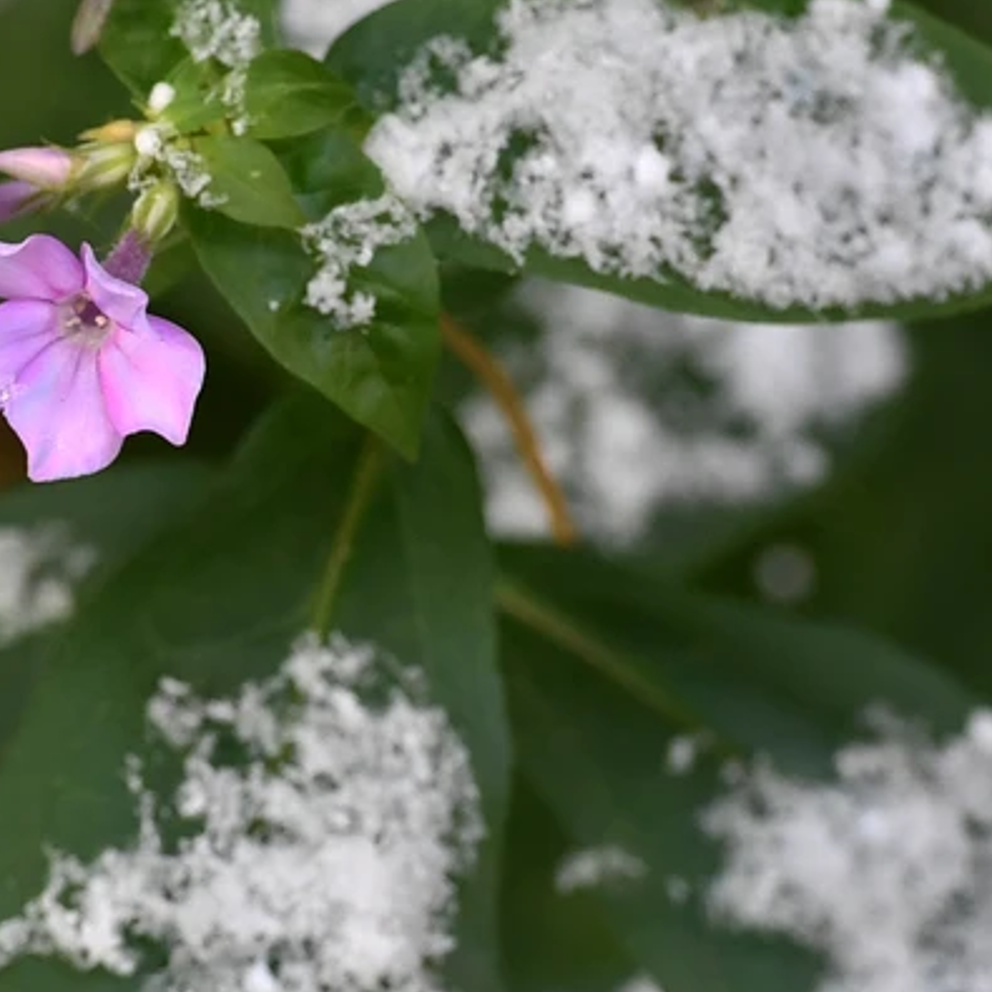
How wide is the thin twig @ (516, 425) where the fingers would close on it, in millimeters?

~2 mm.

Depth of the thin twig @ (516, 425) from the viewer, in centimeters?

~26.6 cm.

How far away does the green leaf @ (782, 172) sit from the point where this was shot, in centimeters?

~23.4 cm.

